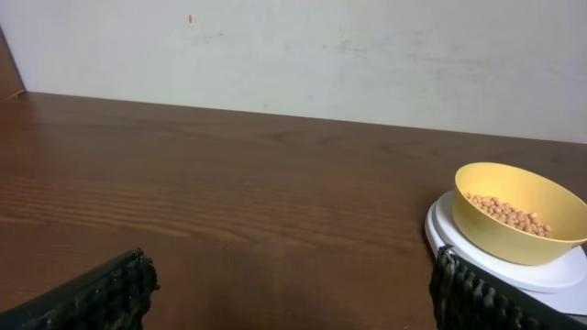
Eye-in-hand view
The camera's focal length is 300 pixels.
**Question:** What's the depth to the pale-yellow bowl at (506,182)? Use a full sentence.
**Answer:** The camera sees the pale-yellow bowl at (506,182) at a depth of 33.2 cm.

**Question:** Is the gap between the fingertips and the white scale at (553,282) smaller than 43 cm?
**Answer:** Yes.

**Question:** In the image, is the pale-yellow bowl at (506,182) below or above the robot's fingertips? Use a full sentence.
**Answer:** The pale-yellow bowl at (506,182) appears above the robot's fingertips in the image.

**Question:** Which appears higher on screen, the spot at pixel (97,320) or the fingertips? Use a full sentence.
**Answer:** In the photo, the fingertips appear higher than the spot at pixel (97,320).

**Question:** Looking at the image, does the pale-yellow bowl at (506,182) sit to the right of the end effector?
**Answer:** Yes.

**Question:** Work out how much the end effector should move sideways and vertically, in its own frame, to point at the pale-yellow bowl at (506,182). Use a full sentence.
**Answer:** To line the gripper up with the pale-yellow bowl at (506,182) in its own frame, it should move 23.7 cm to the right and 9.2 cm down.

